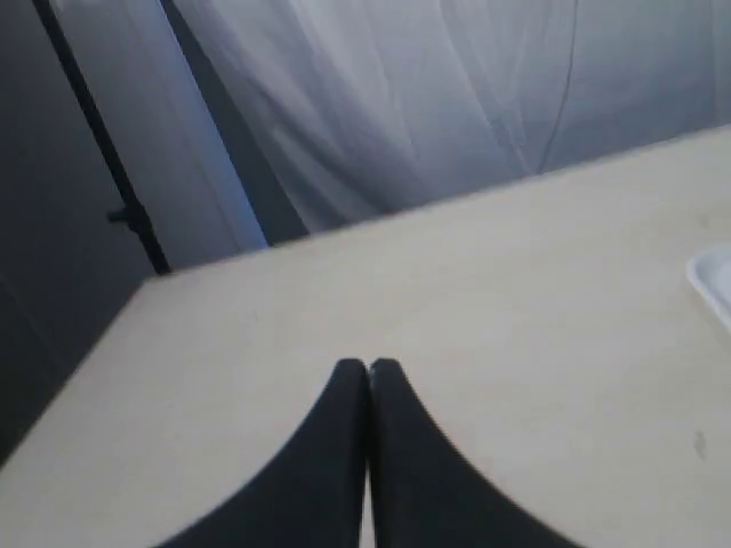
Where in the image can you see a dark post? [113, 164]
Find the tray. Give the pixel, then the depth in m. [716, 277], 0.426 m
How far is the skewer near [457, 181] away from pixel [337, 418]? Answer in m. I can't tell, because I don't see any skewer.
